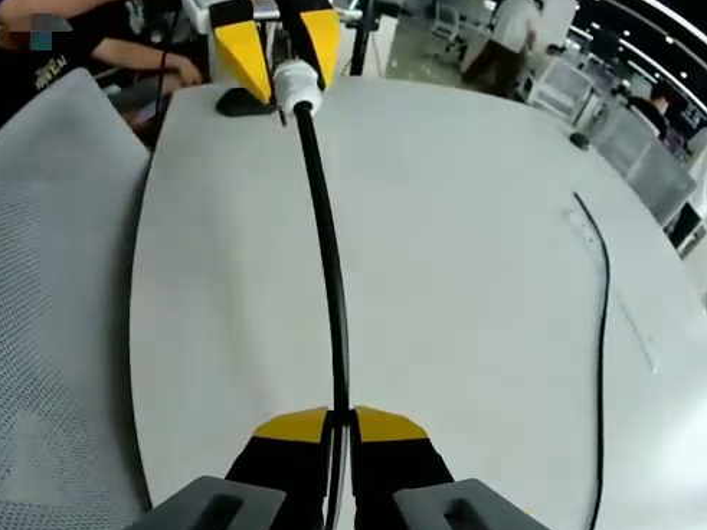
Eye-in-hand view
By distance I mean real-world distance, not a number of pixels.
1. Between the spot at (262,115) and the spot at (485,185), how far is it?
roughly 33.9 centimetres
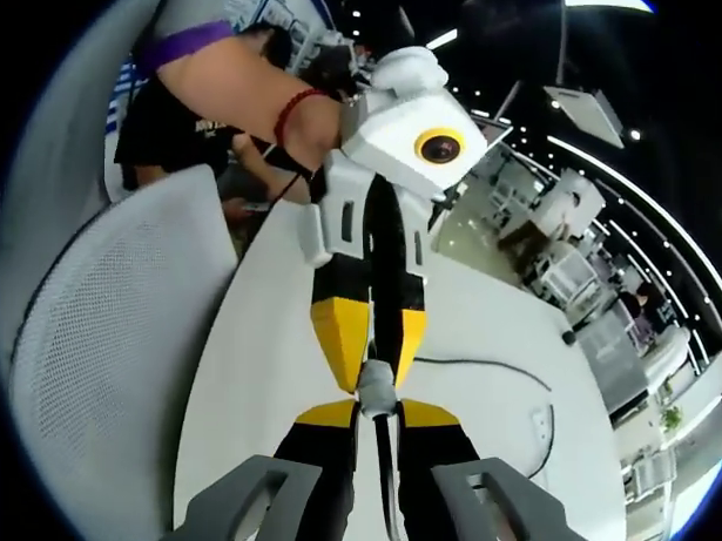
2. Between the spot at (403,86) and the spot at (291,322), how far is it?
roughly 30.1 centimetres
